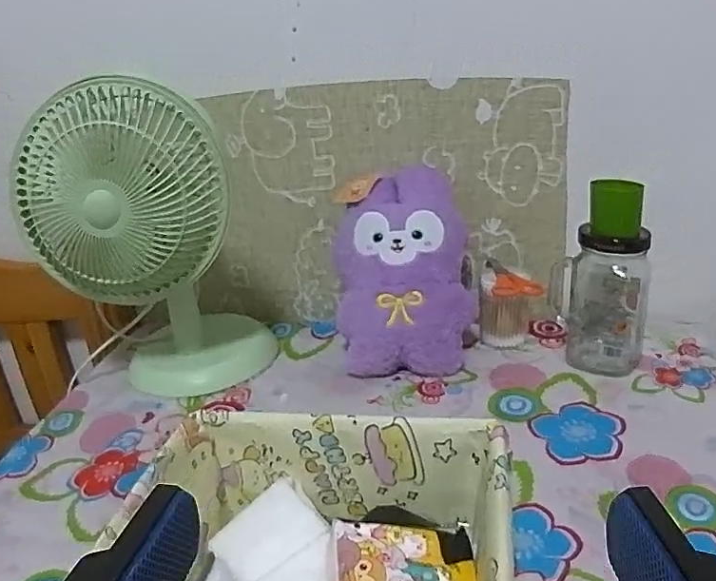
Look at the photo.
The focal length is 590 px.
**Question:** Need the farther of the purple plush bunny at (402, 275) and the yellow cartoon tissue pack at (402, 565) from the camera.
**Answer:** the purple plush bunny

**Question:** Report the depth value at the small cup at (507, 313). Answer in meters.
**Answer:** 0.604 meters

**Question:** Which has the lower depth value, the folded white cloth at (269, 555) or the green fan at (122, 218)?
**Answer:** the folded white cloth

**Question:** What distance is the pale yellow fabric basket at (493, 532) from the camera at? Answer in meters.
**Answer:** 0.250 meters

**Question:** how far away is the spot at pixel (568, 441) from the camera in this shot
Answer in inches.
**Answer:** 17.7 inches

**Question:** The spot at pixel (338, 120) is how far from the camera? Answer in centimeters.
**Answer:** 64.8 centimeters

